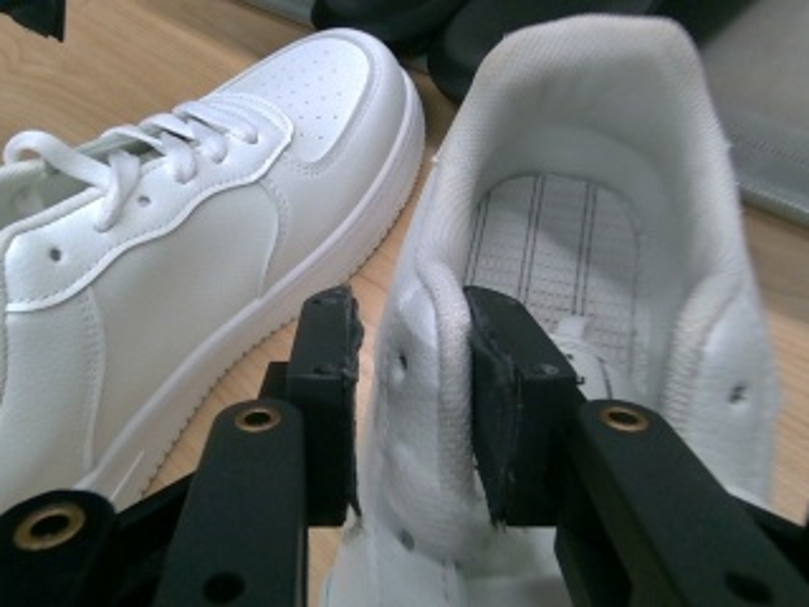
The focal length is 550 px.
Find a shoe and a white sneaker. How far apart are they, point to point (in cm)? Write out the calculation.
Shoe: pixel (109, 259), depth: about 15.4 cm
White sneaker: pixel (577, 211), depth: about 14.6 cm
Difference in the image plane: about 12.9 cm
Depth difference = 15.4 - 14.6 = 0.8 cm
Total distance = sqrt(difference in the image plane^2 + depth difference^2) = sqrt(12.9^2 + 0.8^2) = 12.9 cm
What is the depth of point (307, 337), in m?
0.087
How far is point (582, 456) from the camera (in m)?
0.067
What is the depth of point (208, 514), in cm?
5.4
